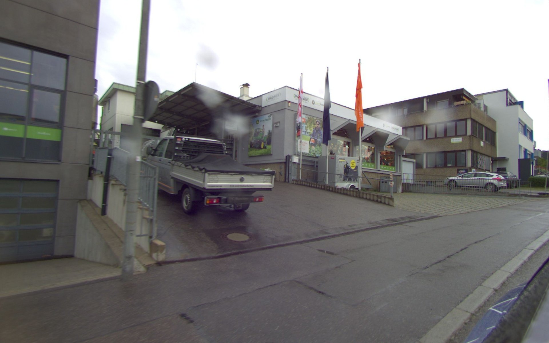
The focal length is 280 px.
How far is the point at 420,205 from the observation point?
12.7 m

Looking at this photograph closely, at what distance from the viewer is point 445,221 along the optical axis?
28.2 ft

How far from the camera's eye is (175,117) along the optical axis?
24.2m

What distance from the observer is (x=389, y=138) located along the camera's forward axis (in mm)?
24100

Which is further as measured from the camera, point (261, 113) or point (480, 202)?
point (261, 113)

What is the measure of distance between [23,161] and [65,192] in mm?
1470

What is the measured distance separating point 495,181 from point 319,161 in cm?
1523

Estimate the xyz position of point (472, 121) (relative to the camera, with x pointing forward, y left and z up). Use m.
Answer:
(29.50, -20.97, 4.67)

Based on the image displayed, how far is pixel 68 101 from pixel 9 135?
1.92 m

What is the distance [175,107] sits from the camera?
2141cm

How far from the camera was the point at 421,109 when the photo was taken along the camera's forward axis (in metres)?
34.3

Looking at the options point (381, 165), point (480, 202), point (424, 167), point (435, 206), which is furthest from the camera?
point (424, 167)

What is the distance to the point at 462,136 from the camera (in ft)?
98.2

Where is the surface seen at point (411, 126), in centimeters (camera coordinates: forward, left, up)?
(3437, -1699, 488)

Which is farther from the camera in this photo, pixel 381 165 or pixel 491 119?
pixel 491 119

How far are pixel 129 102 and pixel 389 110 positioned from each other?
106 ft

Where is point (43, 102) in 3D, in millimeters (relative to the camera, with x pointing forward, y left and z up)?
(9388, 7530, 2102)

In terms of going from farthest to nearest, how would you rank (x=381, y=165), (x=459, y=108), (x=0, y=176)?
(x=459, y=108) > (x=381, y=165) > (x=0, y=176)

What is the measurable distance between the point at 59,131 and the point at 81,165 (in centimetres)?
290

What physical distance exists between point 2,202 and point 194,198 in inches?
256

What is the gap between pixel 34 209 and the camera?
9.12 metres

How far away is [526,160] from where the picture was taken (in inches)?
1334

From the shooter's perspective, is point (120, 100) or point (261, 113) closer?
point (261, 113)
